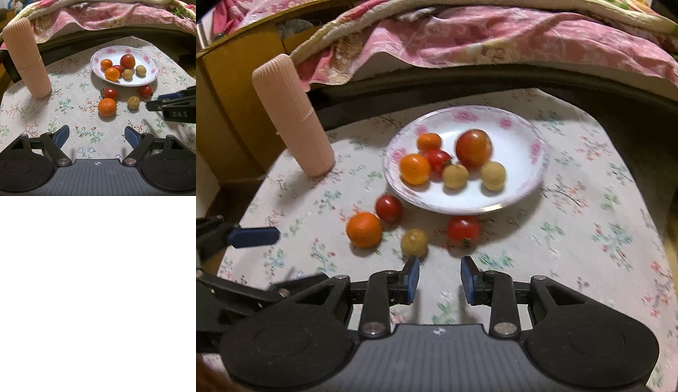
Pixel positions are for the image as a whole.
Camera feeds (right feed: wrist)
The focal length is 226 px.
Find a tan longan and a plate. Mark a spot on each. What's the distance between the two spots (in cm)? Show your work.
Tan longan: pixel (414, 242), depth ≈ 19.3 cm
Plate: pixel (521, 193), depth ≈ 19.3 cm
Difference across the image ≈ 10.5 cm
Depth difference = 19.3 − 19.3 = 0.0 cm
Straight-line distance = √(difference across the image² + depth difference²) = √(10.5² + 0.0²) = 10.5 cm
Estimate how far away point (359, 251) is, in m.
0.22
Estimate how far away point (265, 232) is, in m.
0.16
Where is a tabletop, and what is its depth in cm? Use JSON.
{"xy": [572, 241], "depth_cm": 18.5}
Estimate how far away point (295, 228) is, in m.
0.25
